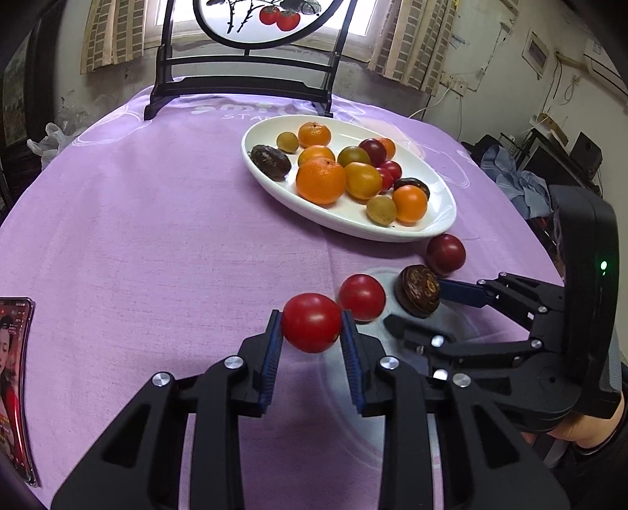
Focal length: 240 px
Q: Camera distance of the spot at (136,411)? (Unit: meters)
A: 0.047 m or so.
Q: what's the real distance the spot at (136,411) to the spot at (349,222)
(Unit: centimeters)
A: I get 16.2 cm.
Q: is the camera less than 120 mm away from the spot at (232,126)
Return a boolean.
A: false
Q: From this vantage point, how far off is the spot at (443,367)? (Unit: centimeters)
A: Depth: 10.1 cm.
